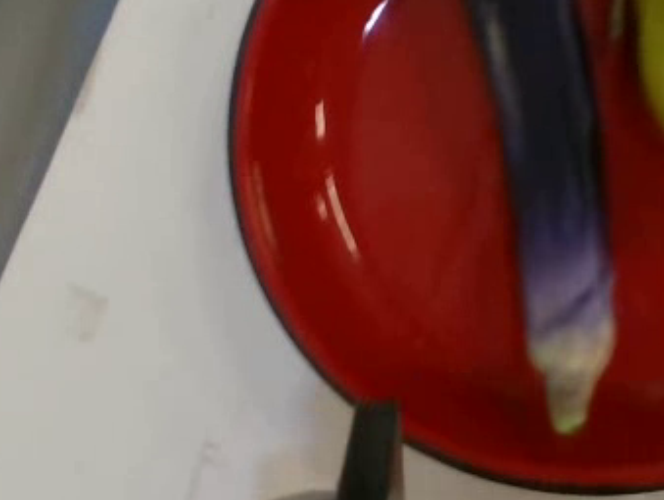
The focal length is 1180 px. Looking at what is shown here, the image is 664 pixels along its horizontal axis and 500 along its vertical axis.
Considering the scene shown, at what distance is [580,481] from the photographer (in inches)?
14.47

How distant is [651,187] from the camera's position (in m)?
0.40

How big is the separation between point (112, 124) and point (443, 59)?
13.3cm

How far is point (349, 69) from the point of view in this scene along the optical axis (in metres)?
0.44

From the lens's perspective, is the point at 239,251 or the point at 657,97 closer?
the point at 657,97

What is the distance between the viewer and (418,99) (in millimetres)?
431

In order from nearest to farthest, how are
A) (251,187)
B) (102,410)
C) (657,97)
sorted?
1. (657,97)
2. (251,187)
3. (102,410)

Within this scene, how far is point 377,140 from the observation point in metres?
0.43

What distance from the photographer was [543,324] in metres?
0.37

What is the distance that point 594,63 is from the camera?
411 millimetres

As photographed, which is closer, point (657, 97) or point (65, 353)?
point (657, 97)

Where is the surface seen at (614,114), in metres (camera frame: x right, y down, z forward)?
(0.099, -0.048, 0.408)

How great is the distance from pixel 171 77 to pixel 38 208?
7.3 cm

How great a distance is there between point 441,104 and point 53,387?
18.1cm

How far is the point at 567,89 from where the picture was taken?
0.38 metres

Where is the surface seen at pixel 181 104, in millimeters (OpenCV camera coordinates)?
(-58, -56, 462)

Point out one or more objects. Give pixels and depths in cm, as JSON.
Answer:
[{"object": "red plate", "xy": [380, 202], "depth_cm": 43.0}, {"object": "eggplant", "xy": [535, 124], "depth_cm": 38.0}]

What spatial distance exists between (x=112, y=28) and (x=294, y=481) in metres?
0.19
